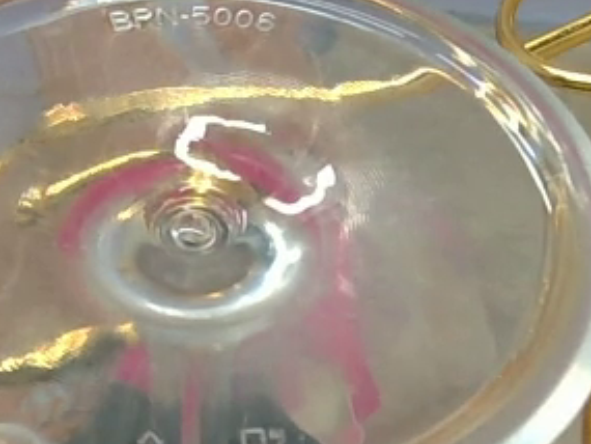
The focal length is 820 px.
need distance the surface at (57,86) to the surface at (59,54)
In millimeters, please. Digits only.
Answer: 4
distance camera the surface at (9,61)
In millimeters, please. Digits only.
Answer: 78
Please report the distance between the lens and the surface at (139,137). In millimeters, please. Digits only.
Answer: 76
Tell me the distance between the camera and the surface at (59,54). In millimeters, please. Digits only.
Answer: 80
